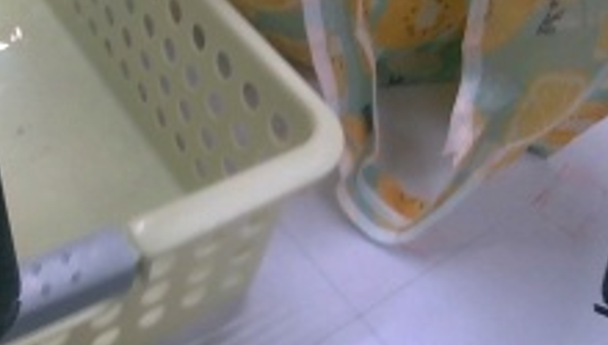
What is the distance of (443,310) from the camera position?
23.2cm

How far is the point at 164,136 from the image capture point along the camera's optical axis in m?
0.234

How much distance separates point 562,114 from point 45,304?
179 millimetres

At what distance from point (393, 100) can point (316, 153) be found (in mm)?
167

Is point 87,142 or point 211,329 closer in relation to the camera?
point 211,329

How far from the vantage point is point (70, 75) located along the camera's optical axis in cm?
26.7

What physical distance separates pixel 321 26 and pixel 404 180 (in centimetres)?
9.1

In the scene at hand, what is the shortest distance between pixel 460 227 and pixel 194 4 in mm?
146

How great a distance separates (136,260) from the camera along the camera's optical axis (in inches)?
4.77

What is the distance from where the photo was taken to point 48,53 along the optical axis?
10.73 inches

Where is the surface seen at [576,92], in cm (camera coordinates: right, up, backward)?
(9.1, 2.6, -20.9)

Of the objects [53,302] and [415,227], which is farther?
[415,227]

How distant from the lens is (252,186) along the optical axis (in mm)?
141

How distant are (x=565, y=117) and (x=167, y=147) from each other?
14.5 cm

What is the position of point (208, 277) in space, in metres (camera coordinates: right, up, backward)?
(-0.030, -0.033, -0.183)

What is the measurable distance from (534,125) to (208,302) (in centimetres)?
13.1

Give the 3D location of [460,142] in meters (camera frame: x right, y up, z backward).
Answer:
(0.061, 0.011, -0.241)

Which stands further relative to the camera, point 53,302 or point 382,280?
point 382,280

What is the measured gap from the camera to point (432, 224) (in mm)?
260

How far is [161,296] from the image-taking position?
171mm

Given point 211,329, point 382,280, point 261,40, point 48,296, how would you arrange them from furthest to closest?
point 382,280 > point 211,329 > point 261,40 > point 48,296

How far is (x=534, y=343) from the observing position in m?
0.231

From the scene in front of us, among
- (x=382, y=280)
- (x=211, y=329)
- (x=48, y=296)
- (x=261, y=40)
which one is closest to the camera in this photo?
(x=48, y=296)
